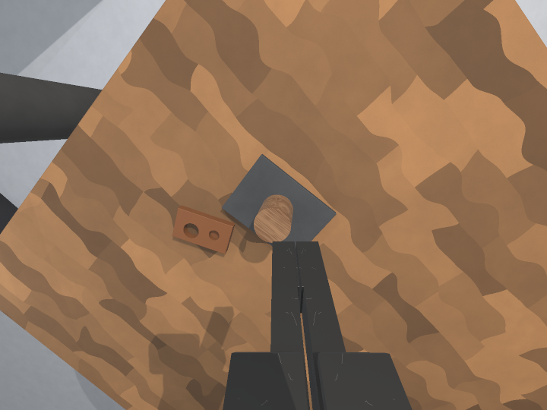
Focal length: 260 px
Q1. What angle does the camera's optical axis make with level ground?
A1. approximately 72 degrees

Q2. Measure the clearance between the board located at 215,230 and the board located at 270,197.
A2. approximately 10mm

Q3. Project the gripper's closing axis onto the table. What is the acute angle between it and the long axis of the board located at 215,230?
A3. approximately 18 degrees

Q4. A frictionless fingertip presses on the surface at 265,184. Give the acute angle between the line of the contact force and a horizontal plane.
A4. approximately 90 degrees

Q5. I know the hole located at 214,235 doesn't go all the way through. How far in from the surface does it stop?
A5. approximately 7mm

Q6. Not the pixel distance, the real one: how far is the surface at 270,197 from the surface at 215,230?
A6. approximately 86mm

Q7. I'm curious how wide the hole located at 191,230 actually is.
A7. approximately 21mm

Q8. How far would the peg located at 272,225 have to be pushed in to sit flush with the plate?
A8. approximately 52mm

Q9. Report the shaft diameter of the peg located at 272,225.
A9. approximately 39mm

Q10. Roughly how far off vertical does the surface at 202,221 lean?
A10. approximately 89 degrees

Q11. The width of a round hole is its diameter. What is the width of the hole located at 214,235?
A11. approximately 14mm

